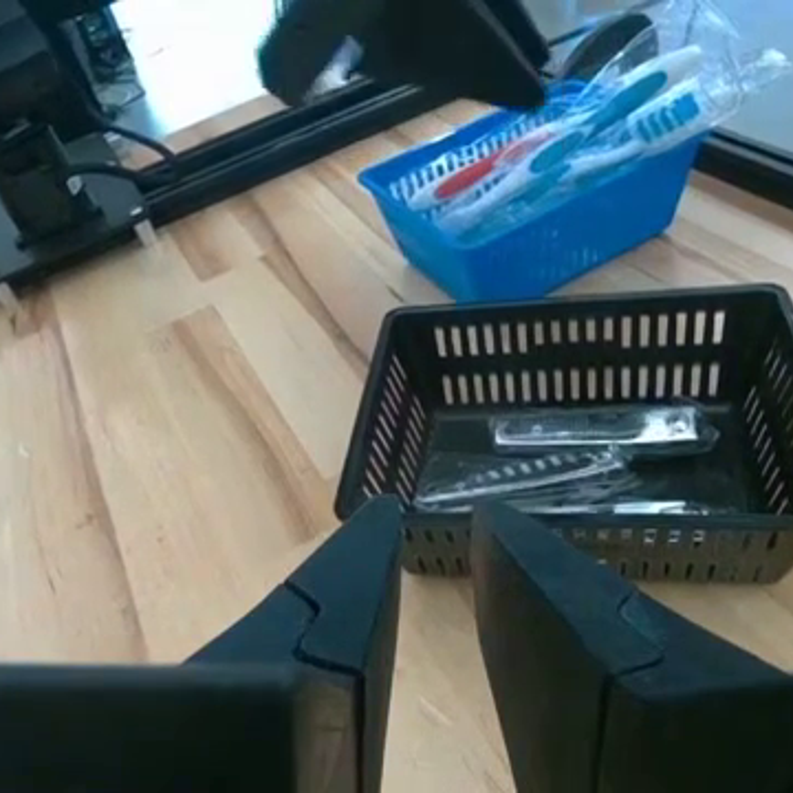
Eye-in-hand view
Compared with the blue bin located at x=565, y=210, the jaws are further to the left in the image.
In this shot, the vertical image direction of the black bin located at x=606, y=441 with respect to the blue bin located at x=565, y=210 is down.
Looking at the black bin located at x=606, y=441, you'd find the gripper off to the left in this shot.
